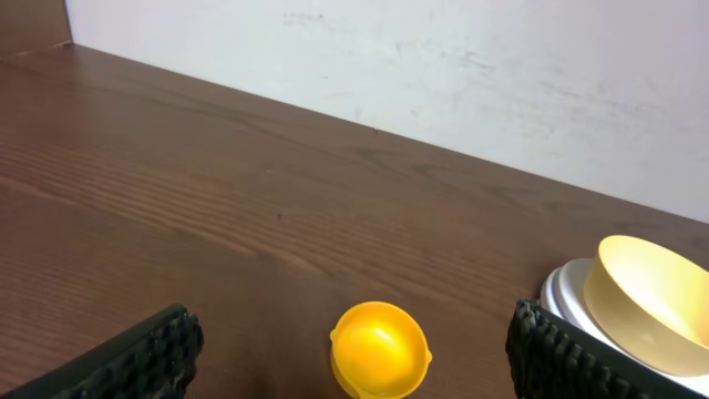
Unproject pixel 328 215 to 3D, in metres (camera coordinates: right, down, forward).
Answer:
(-0.031, 0.016, 0.381)

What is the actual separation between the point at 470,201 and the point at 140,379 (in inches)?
17.93

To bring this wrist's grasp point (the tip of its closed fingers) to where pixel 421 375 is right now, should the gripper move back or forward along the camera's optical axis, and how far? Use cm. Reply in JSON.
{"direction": "forward", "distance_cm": 12.9}

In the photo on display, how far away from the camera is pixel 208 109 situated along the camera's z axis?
515 mm

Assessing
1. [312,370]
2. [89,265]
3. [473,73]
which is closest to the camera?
[312,370]

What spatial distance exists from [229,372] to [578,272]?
313 mm

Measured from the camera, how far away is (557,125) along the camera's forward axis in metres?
0.567

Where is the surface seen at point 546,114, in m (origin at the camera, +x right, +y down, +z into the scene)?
(0.296, -0.134, 0.561)

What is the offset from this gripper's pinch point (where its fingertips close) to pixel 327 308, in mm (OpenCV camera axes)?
(-23, 52, 189)

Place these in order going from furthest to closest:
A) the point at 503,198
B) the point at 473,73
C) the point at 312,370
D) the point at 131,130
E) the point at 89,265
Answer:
the point at 473,73 → the point at 503,198 → the point at 131,130 → the point at 89,265 → the point at 312,370

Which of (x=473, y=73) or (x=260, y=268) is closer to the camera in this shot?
(x=260, y=268)

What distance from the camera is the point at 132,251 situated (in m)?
0.283

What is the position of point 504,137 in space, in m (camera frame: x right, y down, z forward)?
(0.241, -0.102, 0.588)

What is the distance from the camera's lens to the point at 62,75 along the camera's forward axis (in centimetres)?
49.2

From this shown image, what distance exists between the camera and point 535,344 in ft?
0.282

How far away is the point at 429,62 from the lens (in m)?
0.543

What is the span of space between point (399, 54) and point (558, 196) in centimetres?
33.0

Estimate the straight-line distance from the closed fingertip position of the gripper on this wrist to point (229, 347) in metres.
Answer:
0.179

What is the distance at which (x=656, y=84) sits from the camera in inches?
20.42

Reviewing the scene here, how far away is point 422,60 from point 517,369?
0.519 meters

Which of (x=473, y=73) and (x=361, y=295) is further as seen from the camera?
(x=473, y=73)

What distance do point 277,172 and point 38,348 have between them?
264mm

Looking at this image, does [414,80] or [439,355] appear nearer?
[439,355]

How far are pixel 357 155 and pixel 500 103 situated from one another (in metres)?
0.246

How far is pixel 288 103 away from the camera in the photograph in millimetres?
600

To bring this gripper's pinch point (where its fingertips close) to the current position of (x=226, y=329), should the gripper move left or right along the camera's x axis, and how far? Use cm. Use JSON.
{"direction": "left", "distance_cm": 9.0}

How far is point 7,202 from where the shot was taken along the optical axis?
293 millimetres
